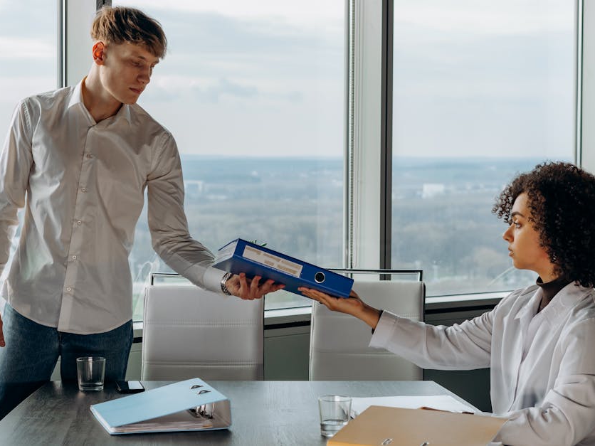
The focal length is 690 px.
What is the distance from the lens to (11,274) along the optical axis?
80.7 inches

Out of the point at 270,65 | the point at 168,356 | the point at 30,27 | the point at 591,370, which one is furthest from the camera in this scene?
the point at 270,65

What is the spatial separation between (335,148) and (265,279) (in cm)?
186

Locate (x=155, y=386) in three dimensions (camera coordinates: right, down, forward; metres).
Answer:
(-0.40, 0.46, 1.96)

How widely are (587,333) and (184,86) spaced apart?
7.71 feet

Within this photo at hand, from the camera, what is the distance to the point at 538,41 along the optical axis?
4.20 meters

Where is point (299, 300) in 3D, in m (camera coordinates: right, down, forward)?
(0.01, 0.41, 3.68)

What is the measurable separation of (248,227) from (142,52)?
1.60 meters

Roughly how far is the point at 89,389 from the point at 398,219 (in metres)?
2.35

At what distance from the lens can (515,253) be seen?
177 centimetres

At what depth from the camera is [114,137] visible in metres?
2.16

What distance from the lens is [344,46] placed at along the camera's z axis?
12.0 ft

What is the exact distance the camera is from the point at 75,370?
200cm

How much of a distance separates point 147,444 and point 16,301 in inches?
30.5

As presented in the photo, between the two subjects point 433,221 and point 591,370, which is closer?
point 591,370

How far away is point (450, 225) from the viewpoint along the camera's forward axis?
403 cm

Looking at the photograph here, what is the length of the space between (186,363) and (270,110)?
153 centimetres

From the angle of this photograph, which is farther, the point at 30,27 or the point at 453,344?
the point at 30,27

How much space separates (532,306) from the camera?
1.78 m

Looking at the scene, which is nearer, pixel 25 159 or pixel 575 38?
pixel 25 159

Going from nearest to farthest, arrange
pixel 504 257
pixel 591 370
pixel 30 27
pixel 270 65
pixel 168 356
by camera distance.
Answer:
pixel 591 370
pixel 168 356
pixel 30 27
pixel 270 65
pixel 504 257

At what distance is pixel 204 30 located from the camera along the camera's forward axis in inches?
132

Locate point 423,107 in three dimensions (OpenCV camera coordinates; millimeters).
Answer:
(702, -645, 3873)
